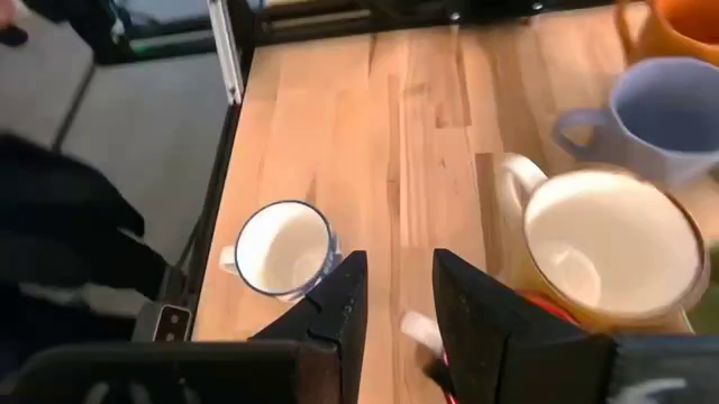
deeper object, the spot at pixel <152, 168> vs the spot at pixel <236, 134> = spot at pixel <152, 168>
the spot at pixel <76, 17> z distance from camera (cm) = 54.5
measured distance the spot at pixel <76, 17> to the spot at pixel <583, 57> (cm) = 72.5
the spot at pixel <583, 57> depth from viewpoint (cm) = 45.5
